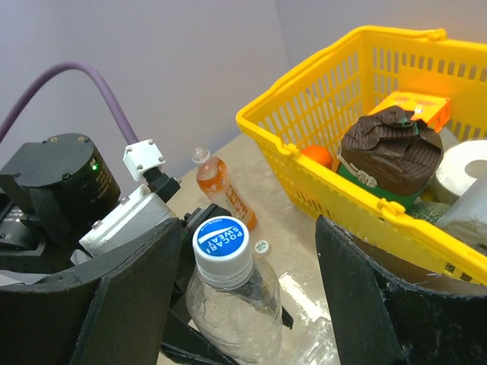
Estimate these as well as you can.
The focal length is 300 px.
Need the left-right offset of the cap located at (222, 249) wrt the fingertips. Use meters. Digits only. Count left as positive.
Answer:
0.012
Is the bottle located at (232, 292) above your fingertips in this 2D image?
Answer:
no
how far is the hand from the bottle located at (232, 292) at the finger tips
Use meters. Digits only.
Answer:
0.042
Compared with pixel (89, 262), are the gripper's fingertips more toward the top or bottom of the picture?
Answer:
top
